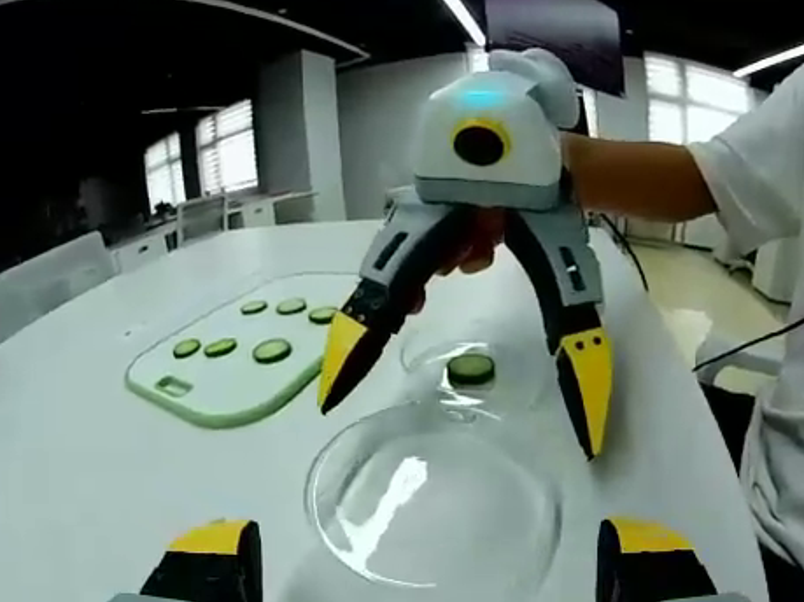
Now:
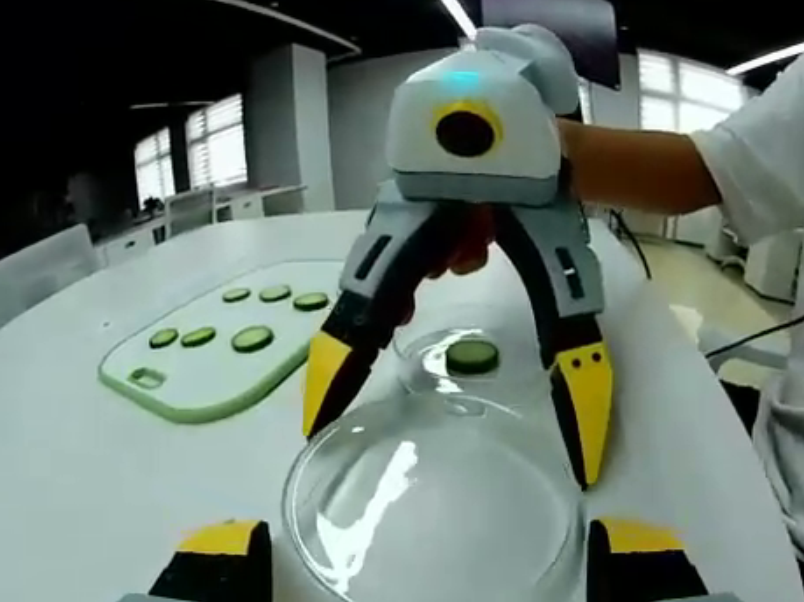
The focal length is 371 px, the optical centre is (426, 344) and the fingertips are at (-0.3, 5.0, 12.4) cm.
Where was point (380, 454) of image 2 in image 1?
[389, 455]
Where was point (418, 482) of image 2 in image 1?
[427, 481]
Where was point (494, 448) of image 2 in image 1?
[491, 453]
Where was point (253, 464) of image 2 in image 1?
[272, 466]
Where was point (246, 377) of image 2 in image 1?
[267, 386]
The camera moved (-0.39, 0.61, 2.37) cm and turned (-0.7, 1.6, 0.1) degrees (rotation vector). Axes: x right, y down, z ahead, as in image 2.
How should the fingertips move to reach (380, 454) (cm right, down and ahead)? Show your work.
Match in image 1: (389, 455)
Lens distortion: small
Without the rotation = (389, 455) rotated by (0.7, -1.6, -0.1) degrees = (379, 450)
Parallax in y = 450 - 454 = -4 px, too small to triangulate
Estimated depth ≈ 15.6 cm
Right of the camera ≈ -2.0 cm
Down from the camera ≈ 4.8 cm
Offset = (right, down, depth) - fingertips = (-2.0, 4.8, 15.6) - (-0.3, 5.0, 12.4) = (-1.7, -0.2, 3.2) cm
Would closing now pinch that exact spot? no
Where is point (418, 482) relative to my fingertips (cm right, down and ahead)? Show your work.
Match in image 1: (427, 481)
Lens distortion: small
Without the rotation = (427, 481) rotated by (0.7, -1.6, -0.1) degrees = (417, 476)
Parallax in y = 476 - 482 = -6 px, too small to triangulate
Estimated depth ≈ 14.1 cm
Right of the camera ≈ -0.3 cm
Down from the camera ≈ 5.5 cm
Offset = (right, down, depth) - fingertips = (-0.3, 5.5, 14.1) - (-0.3, 5.0, 12.4) = (0.0, 0.5, 1.7) cm
Would closing now pinch that exact spot? no
